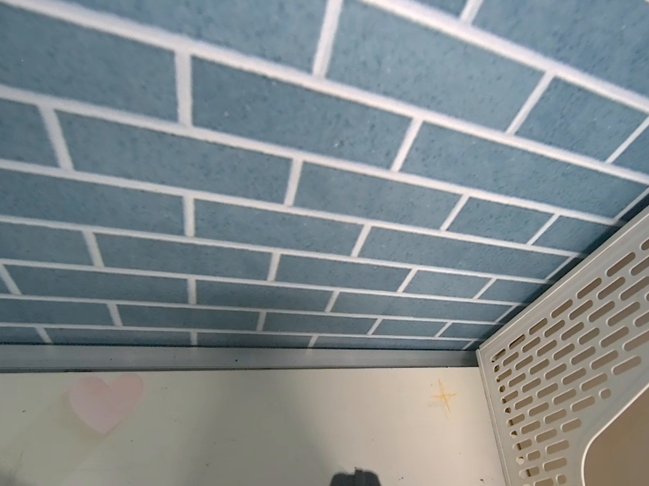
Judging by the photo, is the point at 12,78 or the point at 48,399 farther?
the point at 48,399

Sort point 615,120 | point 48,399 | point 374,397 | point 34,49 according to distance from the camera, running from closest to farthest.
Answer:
point 34,49
point 615,120
point 48,399
point 374,397

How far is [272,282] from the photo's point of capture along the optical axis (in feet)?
1.007

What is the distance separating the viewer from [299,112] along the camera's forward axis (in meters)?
0.202

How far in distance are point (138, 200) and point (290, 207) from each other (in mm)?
94

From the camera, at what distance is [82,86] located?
186 millimetres

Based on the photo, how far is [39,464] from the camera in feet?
0.853

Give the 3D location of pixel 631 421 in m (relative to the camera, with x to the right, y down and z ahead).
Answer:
(0.256, 0.139, 0.253)

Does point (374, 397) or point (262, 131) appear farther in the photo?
point (374, 397)

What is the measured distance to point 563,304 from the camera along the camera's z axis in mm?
326

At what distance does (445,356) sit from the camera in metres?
0.422

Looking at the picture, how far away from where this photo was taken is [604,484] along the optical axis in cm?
26.2

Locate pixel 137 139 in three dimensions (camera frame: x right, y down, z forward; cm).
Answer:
(-10.1, -5.2, 20.6)

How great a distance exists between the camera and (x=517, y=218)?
0.275 metres

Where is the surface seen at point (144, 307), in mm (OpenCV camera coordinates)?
(-155, 54, 313)

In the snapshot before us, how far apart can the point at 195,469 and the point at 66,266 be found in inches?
6.91

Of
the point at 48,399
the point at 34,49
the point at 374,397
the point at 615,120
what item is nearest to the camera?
the point at 34,49

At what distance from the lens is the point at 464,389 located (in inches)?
15.08

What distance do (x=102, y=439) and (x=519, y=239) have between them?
0.379m

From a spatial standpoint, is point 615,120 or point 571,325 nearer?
point 615,120

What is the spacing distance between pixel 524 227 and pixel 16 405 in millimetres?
432

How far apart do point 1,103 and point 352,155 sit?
0.579 feet

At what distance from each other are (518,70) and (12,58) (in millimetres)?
247
